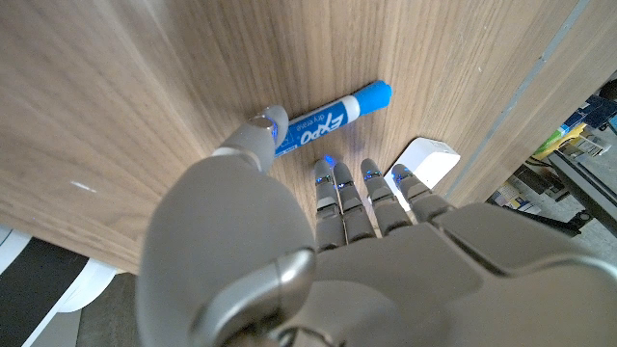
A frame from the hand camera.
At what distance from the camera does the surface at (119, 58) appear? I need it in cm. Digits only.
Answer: 8.6
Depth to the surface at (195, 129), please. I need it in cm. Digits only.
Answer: 12.0
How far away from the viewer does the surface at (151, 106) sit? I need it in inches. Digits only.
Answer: 4.0
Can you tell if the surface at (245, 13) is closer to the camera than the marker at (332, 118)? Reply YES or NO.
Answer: YES
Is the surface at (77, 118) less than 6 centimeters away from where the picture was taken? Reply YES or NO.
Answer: NO
